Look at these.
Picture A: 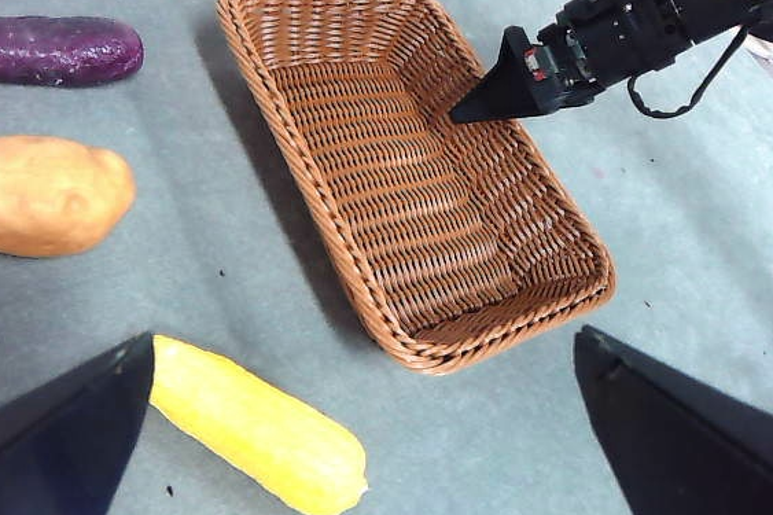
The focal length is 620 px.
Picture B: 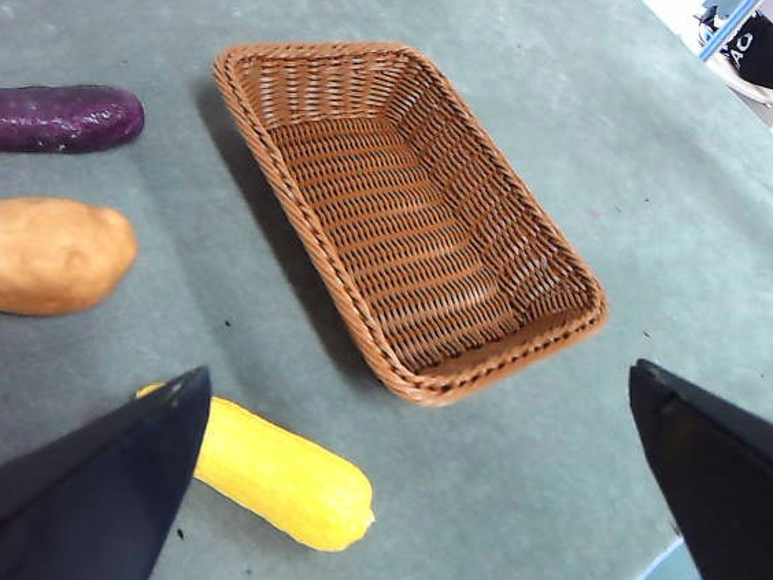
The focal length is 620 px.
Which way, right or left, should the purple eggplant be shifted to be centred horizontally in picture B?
right

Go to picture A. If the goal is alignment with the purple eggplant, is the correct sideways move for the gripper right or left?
left

